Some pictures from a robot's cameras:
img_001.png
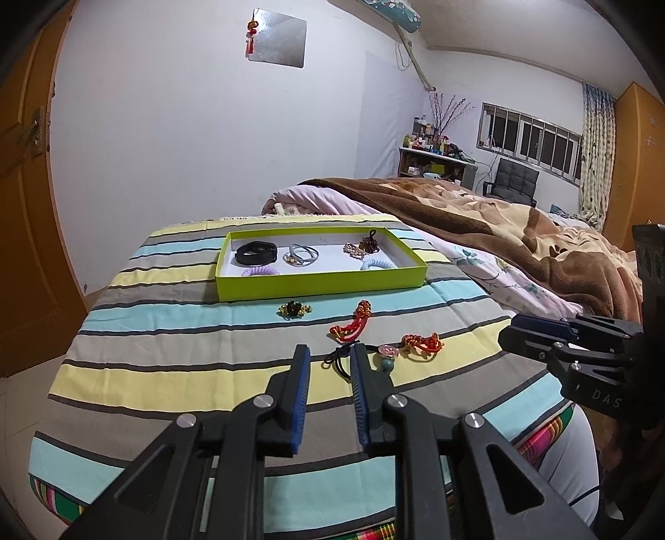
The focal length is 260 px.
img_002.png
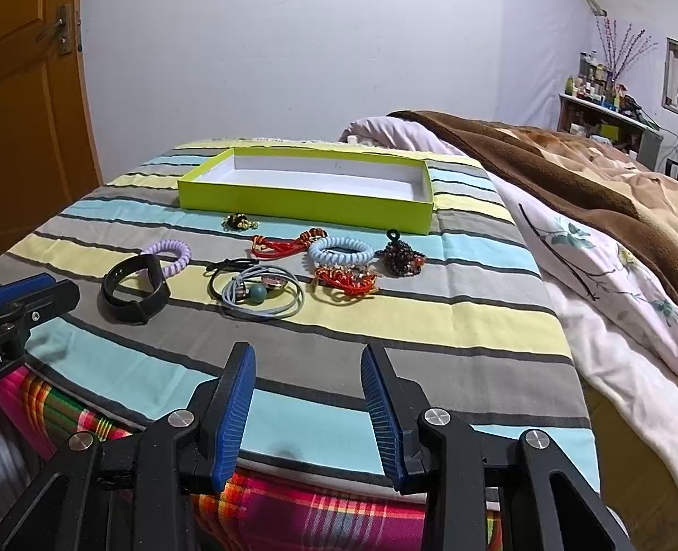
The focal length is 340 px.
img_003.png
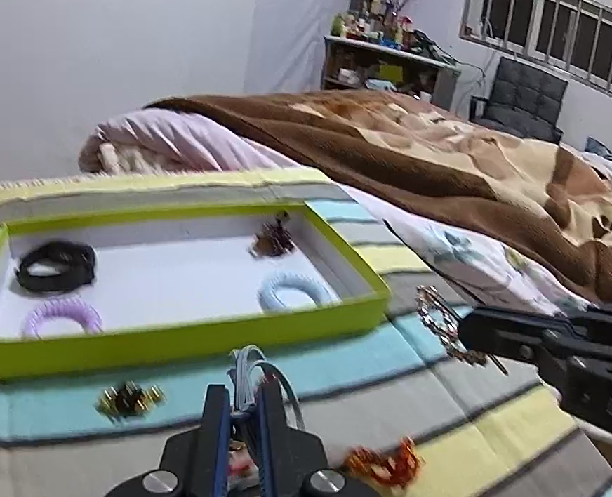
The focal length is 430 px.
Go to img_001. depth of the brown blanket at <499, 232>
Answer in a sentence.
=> From the lens, the brown blanket at <499, 232> is about 73.2cm away.
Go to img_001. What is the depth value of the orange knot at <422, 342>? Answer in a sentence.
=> The camera sees the orange knot at <422, 342> at a depth of 24.5cm.
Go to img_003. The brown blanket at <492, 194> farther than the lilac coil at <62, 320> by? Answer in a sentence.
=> Seen from the camera, the brown blanket at <492, 194> lies further off than the lilac coil at <62, 320> by about 53.6cm.
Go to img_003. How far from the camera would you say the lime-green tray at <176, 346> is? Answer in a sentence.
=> The distance from the camera to the lime-green tray at <176, 346> is 24.2cm.
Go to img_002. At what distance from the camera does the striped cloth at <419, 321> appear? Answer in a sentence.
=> The camera depth at the striped cloth at <419, 321> is 23.3cm.
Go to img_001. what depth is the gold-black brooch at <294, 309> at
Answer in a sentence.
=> As far as I can tell, the gold-black brooch at <294, 309> is 28.2cm from the camera.
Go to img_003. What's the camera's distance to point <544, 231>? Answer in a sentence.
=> Along the camera's viewing axis, point <544, 231> is 71.7cm out.
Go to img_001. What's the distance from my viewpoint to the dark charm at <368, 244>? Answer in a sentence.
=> From where the picture was taken, the dark charm at <368, 244> is about 42.6cm away.
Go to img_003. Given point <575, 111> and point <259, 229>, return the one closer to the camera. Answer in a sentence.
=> From the camera's viewpoint, the closer of point <575, 111> and point <259, 229> is point <259, 229>.
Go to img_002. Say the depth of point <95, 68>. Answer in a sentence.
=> Looking through the camera, point <95, 68> is about 95.2cm away.
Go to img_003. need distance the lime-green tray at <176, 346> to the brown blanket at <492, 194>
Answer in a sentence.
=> distance from the lime-green tray at <176, 346> to the brown blanket at <492, 194> is roughly 72.5cm
